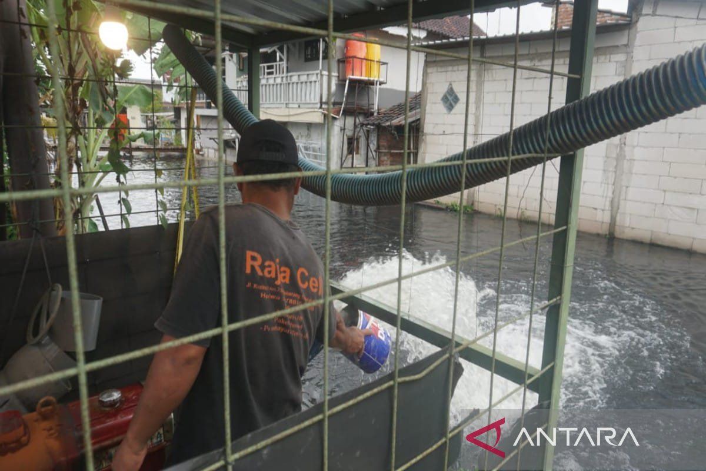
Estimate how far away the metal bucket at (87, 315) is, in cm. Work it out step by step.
Endpoints: (80, 292), (70, 352)
Real size ≈ 33.2 cm
Apparent size = √((80 − 70)² + (352 − 292)²) = 61 px
Focal length ≈ 480 px
Depth = focal length × real size / apparent size = 480 × 33.2 / 61 = 261.2 cm
